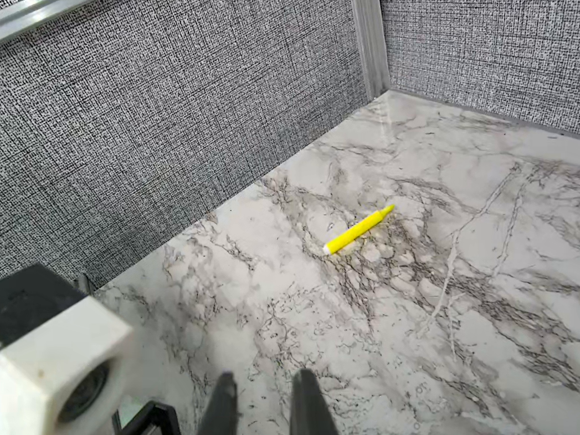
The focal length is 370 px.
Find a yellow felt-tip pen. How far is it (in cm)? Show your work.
Pixel: (374, 216)
Opposite edges: (324, 252), (394, 206)
Size in the image = sqrt((394 - 324)**2 + (252 - 206)**2) = 84 px
True size ~ 12.3 cm
Distance from the camera = focal length * true size / size in the image = 370 * 12.3 / 84 = 54.2 cm
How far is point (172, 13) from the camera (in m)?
0.610
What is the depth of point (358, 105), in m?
0.881
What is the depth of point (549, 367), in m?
0.338
